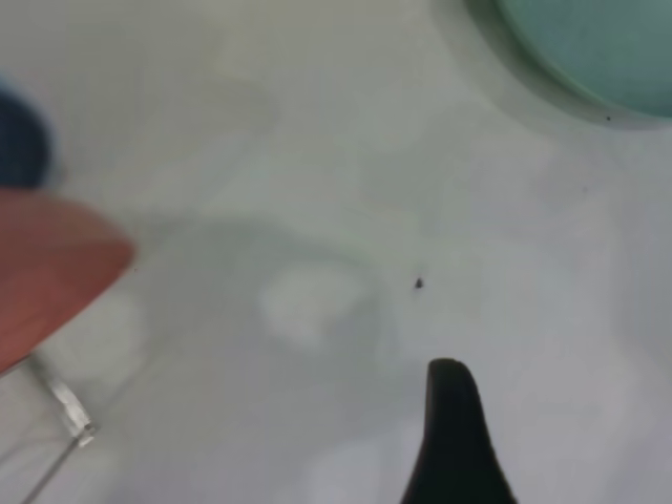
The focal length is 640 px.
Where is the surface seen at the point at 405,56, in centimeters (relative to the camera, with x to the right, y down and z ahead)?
(2.9, -9.6, 30.3)

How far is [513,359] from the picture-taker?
315mm

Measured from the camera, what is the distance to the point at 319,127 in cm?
29.2

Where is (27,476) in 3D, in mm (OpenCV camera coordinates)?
(-126, 87, 260)

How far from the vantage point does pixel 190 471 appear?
0.276 meters

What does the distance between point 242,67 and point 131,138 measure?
57 millimetres

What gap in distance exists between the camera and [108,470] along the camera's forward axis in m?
0.268

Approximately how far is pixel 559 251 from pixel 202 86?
0.614 feet

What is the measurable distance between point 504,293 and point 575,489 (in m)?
0.105

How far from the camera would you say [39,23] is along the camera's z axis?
26.3 centimetres

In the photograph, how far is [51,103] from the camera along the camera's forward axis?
26.3 cm

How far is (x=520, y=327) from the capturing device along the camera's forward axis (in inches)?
12.43

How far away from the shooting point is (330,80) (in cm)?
29.4

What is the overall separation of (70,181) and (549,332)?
0.756 feet

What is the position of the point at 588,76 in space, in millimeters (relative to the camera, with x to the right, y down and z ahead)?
(120, -90, 318)

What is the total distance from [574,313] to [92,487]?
0.771 ft

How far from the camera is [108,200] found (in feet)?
0.884
